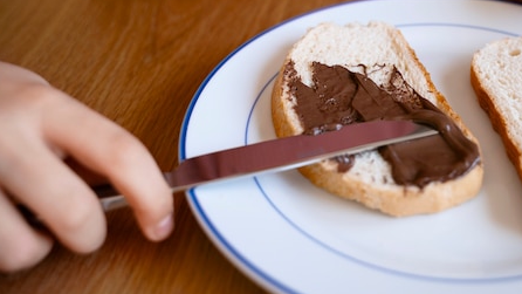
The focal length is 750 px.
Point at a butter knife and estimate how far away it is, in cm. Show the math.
Position in the image: (279, 155)
Edges: (96, 192), (435, 131)
Size in pixels = √((435 - 96)² + (192 - 131)²) = 344 px
Real size ≈ 13.9 cm
Distance from the camera = focal length · real size / size in pixels = 750 · 13.9 / 344 = 30.3 cm
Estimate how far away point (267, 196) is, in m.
0.298
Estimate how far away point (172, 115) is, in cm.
36.0
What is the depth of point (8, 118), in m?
0.256
